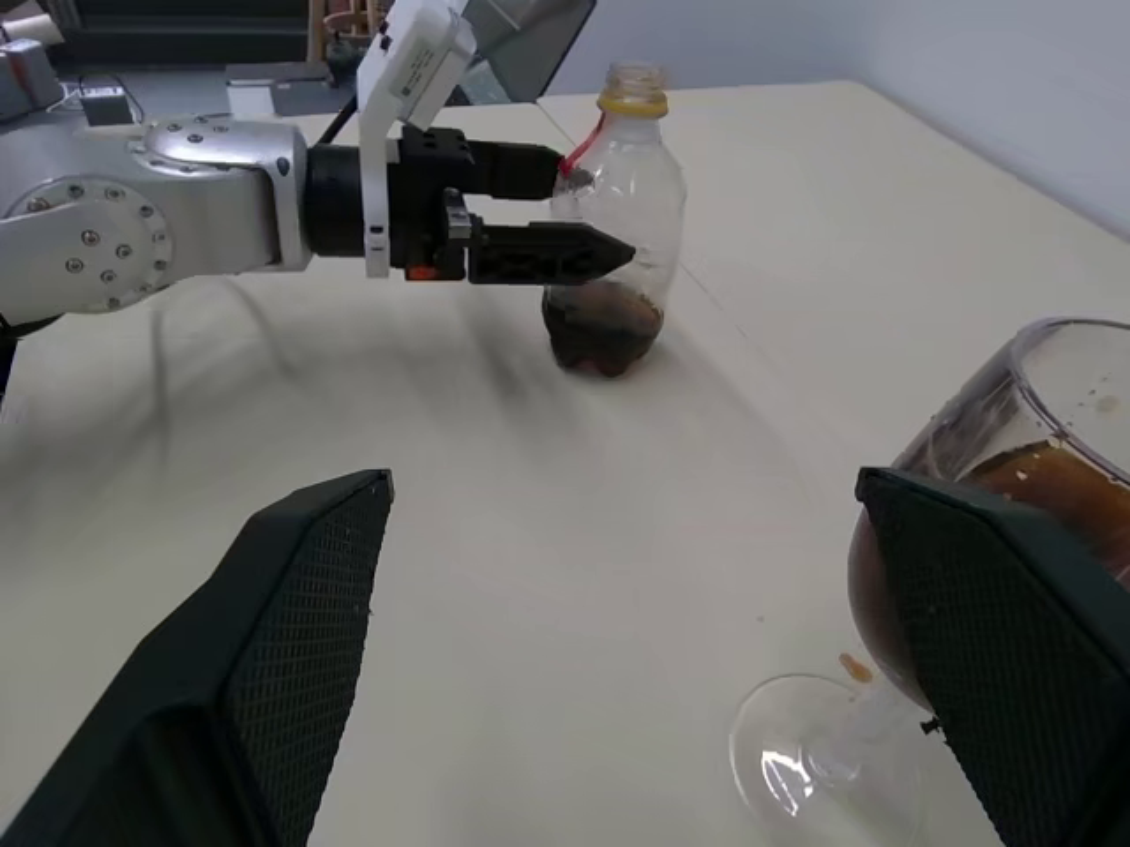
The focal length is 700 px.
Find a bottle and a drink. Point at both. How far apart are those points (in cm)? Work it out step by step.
Bottle: pixel (622, 184), depth ≈ 32.4 cm
Drink: pixel (602, 325), depth ≈ 36.8 cm
Gap in the image plane ≈ 6.0 cm
Depth gap = 36.8 - 32.4 = 4.4 cm
Total distance = sqrt(gap in the image plane^2 + depth gap^2) = sqrt(6.0^2 + 4.4^2) = 7.4 cm
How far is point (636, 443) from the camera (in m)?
0.364
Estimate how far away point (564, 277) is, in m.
0.326
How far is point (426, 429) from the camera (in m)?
0.356
